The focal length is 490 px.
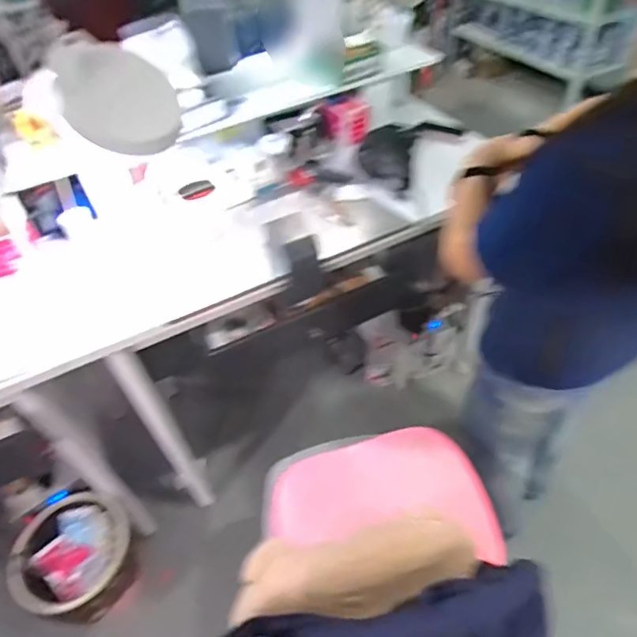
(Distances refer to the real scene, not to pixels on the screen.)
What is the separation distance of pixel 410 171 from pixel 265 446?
1046mm

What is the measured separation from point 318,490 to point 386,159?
91.1cm

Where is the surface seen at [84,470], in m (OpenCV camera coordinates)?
(-0.669, 0.434, 1.390)

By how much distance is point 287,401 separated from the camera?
5.656 ft

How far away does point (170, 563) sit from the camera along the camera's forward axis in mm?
1456

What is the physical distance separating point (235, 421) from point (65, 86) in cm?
111.0

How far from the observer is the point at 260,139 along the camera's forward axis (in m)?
1.408

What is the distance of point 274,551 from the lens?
0.737 metres

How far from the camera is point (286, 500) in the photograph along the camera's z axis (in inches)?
39.82

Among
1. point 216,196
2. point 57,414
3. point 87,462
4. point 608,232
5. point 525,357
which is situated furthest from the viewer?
point 87,462

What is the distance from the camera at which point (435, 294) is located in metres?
1.486

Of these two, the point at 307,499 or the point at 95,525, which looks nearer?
the point at 307,499

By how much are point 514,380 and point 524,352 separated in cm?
10.4

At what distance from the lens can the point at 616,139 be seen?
1.703ft

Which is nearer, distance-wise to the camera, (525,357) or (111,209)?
(525,357)

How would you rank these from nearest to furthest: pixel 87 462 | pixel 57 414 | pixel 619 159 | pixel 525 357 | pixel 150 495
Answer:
pixel 619 159
pixel 525 357
pixel 57 414
pixel 87 462
pixel 150 495

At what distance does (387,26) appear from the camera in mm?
1632

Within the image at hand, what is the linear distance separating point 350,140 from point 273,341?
2.128 feet

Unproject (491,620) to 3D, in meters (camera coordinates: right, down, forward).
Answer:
(0.215, 0.374, 0.603)

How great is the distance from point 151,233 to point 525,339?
967 millimetres

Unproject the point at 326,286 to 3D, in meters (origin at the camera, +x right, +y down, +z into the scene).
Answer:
(0.019, -0.080, 1.218)

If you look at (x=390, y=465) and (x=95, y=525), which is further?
(x=95, y=525)

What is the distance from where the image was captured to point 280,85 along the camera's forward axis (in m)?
1.513
